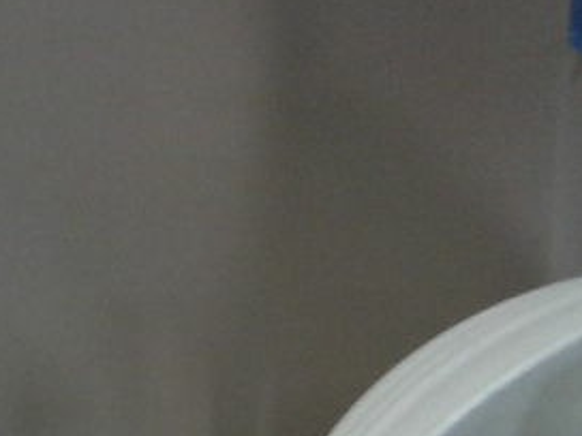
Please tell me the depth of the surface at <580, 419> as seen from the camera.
199 mm, roughly.
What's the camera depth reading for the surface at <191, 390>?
About 205 mm.
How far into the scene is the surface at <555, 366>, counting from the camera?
193 mm.
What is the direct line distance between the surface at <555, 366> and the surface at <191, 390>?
Approximately 71 mm.
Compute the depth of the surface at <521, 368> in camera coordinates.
Close to 180 mm.
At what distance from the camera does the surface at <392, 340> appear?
I'd estimate 215 mm.
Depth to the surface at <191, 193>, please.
The camera is 199 mm from the surface at <191, 193>.
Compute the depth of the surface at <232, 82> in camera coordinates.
Close to 198 mm.
